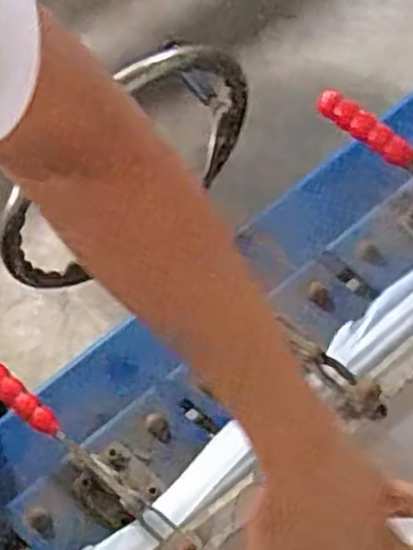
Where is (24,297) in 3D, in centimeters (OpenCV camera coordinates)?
(-32.0, 4.2, 135.8)

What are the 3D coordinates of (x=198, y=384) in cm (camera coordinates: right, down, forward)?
(-0.6, 8.3, 57.6)

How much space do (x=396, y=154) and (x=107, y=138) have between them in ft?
0.944

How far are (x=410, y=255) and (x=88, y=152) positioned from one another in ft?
1.047

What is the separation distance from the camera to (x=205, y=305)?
0.404m

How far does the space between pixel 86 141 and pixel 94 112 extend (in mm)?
13

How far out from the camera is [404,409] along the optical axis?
546mm

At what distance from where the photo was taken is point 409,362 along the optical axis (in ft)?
1.824

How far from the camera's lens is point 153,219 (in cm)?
38.4

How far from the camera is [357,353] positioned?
0.546 m

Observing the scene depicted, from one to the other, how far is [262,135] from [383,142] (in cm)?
91.7

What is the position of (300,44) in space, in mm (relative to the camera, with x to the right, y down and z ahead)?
(173, -413, 1478)

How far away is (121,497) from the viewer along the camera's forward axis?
0.498m

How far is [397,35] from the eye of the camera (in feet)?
5.024

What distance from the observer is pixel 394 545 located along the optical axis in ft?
1.550

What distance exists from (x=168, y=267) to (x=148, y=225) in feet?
0.080

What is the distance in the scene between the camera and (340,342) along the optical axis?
0.547 m
